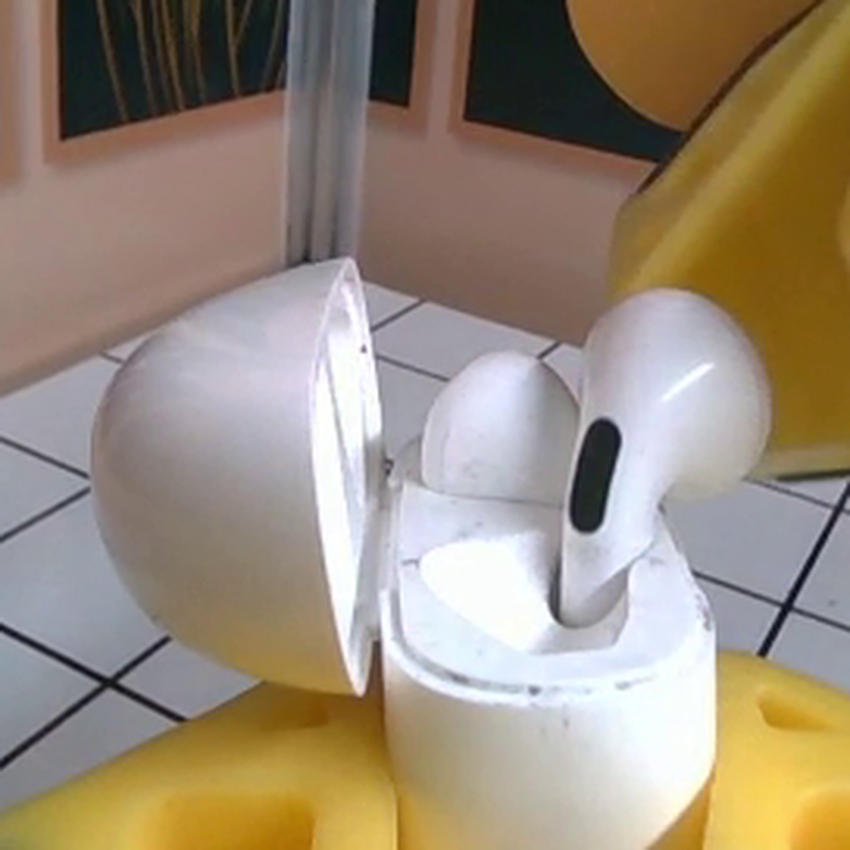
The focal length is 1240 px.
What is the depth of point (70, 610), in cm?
48.6
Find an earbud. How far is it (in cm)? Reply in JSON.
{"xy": [504, 417], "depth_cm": 9.5}
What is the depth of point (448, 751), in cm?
7.4
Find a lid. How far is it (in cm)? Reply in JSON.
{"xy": [235, 432], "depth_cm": 7.8}
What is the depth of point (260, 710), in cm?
8.4
